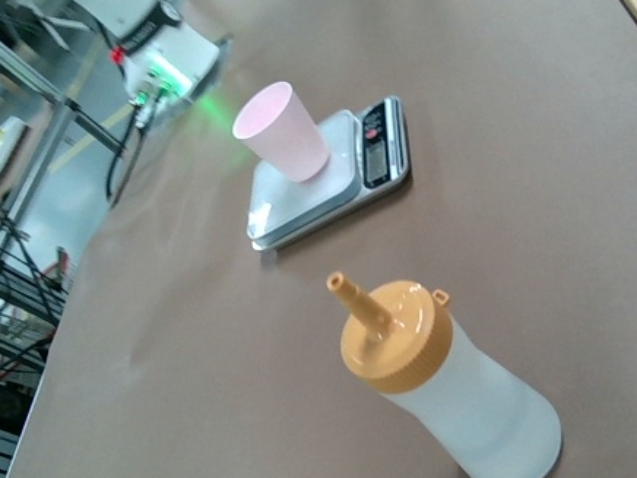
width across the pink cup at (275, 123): 67 mm
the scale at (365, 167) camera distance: 601 mm
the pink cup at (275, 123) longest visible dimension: 103 mm
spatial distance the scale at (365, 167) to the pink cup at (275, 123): 106 mm
